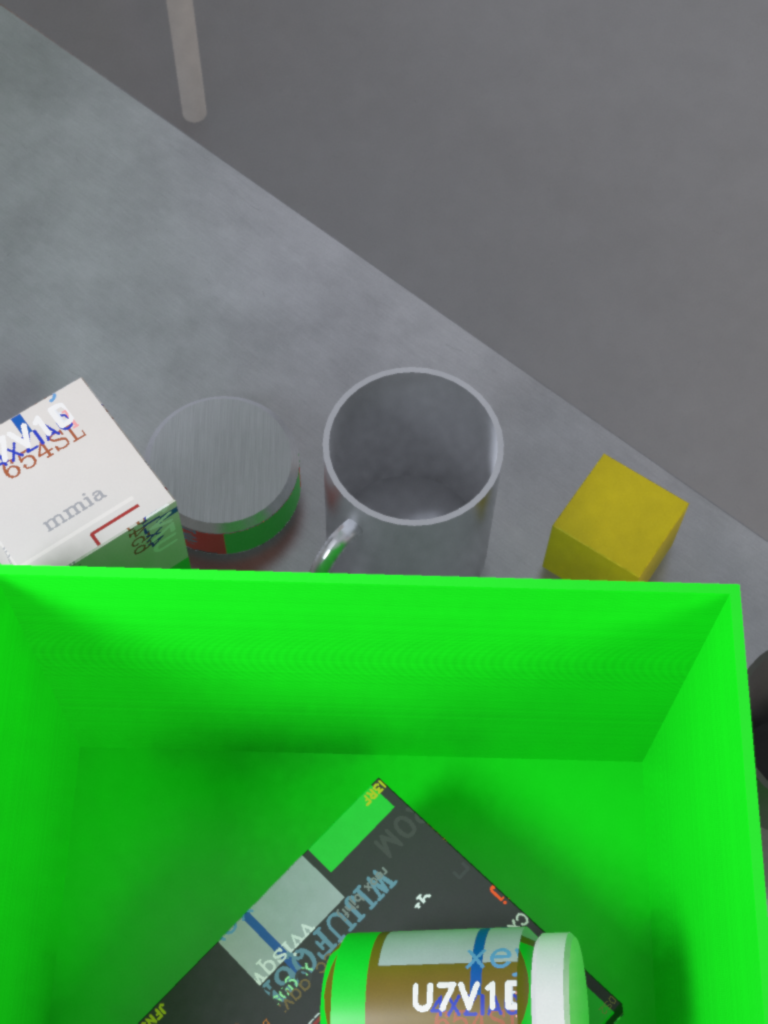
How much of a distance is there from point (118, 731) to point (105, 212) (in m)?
0.348

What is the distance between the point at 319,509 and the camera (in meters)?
0.894

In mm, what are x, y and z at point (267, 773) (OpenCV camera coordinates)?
(-60, 135, 822)

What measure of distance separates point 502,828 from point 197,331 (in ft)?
1.131

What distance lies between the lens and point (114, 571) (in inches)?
24.97

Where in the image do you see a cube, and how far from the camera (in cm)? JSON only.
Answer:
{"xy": [614, 527], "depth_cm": 83.3}

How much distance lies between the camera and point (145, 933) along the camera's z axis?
2.575ft

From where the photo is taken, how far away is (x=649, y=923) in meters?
0.791

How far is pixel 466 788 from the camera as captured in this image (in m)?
0.820

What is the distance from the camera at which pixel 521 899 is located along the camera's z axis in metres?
0.795

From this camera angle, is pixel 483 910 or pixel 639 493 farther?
pixel 639 493

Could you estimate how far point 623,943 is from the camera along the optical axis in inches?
30.95

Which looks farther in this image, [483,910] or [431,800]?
[431,800]

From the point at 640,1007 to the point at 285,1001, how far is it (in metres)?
0.178

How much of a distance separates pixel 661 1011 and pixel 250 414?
0.376 metres

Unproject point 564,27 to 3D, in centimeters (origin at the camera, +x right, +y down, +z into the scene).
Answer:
(21.9, -58.8, 193.8)

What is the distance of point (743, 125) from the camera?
1.874m

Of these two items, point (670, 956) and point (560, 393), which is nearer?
point (670, 956)
